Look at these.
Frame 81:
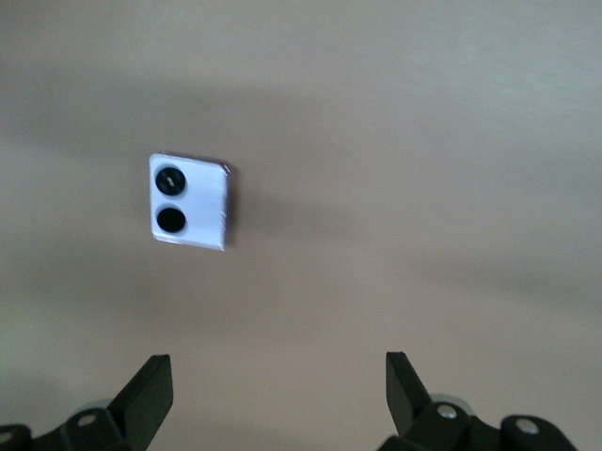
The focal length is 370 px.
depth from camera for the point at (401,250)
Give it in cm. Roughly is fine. 34
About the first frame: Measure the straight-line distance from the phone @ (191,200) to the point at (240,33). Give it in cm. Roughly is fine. 15
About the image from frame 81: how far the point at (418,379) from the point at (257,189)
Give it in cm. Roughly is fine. 24
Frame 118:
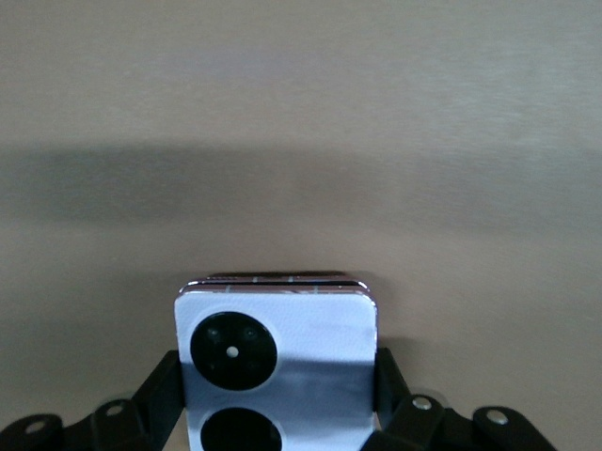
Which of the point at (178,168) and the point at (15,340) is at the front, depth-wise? point at (178,168)
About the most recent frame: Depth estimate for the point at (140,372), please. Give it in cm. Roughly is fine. 16
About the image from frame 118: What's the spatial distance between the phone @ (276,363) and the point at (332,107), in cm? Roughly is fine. 9
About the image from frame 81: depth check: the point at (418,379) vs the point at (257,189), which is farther point at (257,189)
